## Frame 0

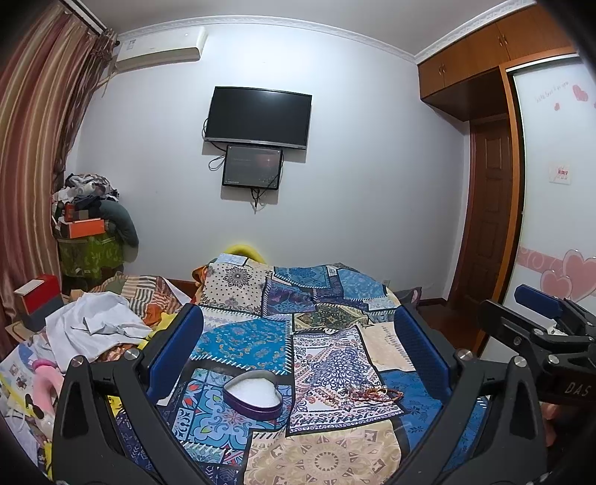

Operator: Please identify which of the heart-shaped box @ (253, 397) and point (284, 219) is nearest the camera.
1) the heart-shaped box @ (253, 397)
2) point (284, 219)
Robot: 1)
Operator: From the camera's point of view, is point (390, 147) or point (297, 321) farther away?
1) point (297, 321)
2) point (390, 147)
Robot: 2)
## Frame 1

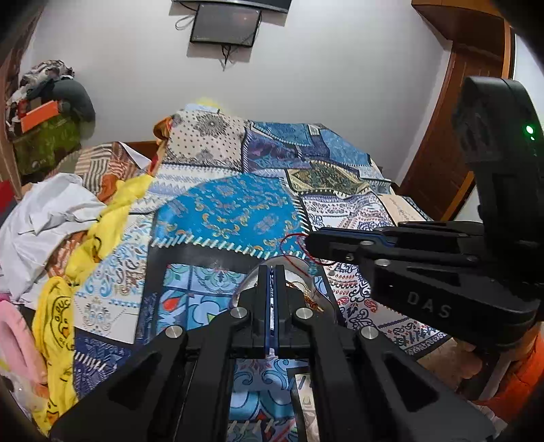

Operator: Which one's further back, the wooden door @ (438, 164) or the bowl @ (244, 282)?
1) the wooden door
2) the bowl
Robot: 1)
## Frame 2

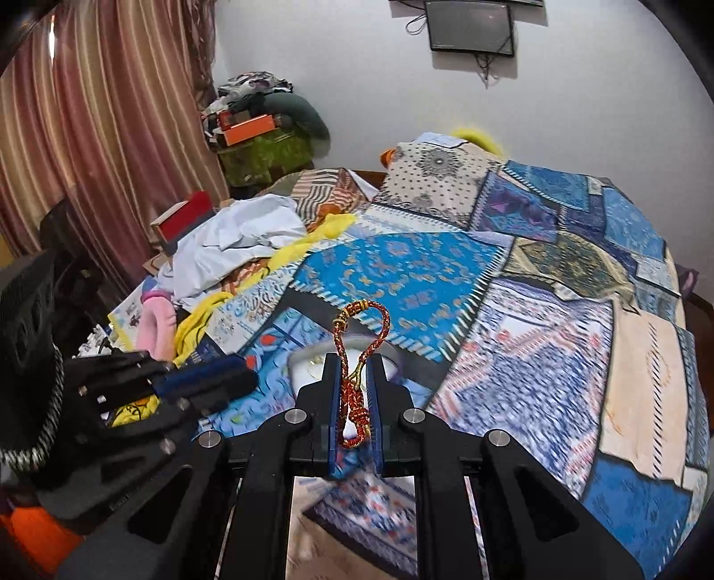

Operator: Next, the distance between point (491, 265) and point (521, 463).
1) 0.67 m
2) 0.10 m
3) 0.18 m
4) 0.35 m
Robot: 4)
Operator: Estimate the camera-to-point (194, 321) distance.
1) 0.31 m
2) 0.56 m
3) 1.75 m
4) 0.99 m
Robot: 2)
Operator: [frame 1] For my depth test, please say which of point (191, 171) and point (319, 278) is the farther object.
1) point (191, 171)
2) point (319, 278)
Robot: 1)
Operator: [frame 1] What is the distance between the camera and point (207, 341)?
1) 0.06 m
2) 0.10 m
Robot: 1)
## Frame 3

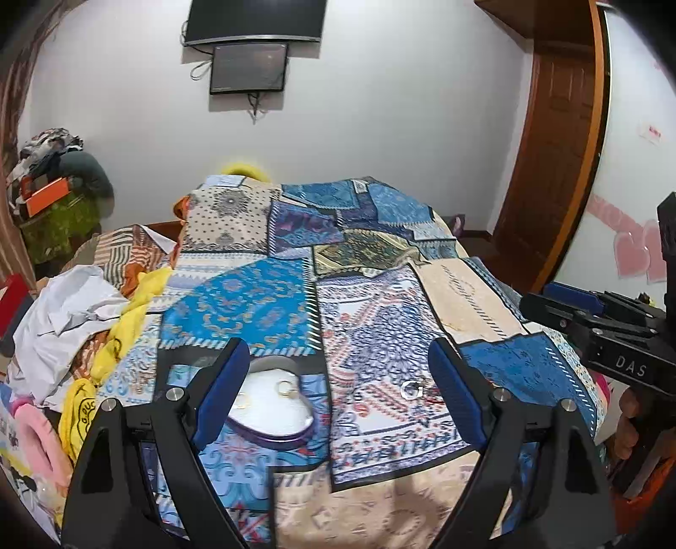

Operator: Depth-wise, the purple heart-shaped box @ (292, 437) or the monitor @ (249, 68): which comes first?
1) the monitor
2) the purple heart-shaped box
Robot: 2)
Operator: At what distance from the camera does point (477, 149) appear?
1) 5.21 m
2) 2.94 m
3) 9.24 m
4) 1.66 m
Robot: 4)
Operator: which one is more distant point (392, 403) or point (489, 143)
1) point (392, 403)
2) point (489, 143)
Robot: 2)
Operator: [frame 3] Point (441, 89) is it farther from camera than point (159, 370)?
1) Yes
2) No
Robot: 1)
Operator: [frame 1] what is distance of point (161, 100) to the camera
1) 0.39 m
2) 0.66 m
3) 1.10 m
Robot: 3)
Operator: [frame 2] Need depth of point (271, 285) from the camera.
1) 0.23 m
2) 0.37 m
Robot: 2)
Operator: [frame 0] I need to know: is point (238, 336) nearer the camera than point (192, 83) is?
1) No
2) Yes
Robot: 2)
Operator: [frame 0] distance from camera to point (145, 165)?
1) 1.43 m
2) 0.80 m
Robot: 1)
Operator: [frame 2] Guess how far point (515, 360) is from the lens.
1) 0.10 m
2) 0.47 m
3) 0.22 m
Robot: 3)
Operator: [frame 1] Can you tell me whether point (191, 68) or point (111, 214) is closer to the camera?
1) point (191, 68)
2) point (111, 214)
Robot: 2)
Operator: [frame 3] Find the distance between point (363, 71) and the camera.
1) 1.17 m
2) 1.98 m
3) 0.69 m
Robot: 1)
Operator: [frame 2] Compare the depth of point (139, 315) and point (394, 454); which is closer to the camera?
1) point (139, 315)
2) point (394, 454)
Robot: 2)
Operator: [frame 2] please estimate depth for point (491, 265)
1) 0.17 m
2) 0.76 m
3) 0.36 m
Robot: 3)
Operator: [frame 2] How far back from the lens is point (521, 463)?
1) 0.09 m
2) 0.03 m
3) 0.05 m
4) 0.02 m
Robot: 3)
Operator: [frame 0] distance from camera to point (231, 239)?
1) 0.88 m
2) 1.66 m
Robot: 2)
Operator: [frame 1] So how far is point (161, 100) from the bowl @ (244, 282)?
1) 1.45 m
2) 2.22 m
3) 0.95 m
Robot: 1)
